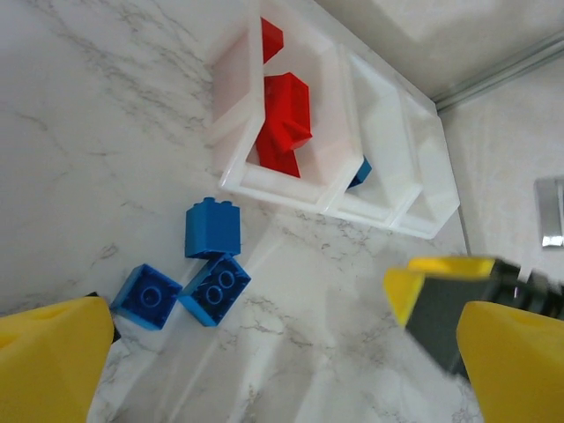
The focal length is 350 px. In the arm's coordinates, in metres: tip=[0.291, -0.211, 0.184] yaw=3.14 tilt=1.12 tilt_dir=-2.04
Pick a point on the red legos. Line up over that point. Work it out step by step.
Red legos: at (283, 124)
Spot straight below the gripper: (95, 337)
Error right in the picture ≈ 0.104 m
Error up in the picture ≈ 0.184 m
Picture right, in the arm's axes = (cos(yaw), sin(yaw)) = (cos(3.14), sin(3.14)) = (-1.000, 0.002)
Picture up, in the arm's axes = (-sin(yaw), cos(yaw)) = (-0.002, -1.000)
Move = error right × picture right + error up × picture up = 0.104 × (-1.000, 0.002) + 0.184 × (-0.002, -1.000) = (-0.104, -0.184) m
Target = tip + move = (0.291, -0.211) + (-0.104, -0.184) = (0.187, -0.395) m
Distance to move = √((-0.104)² + (-0.184)²) = 0.211 m
Lined up before moving (within 0.02 m)? 0.211 ≥ 0.02, so no
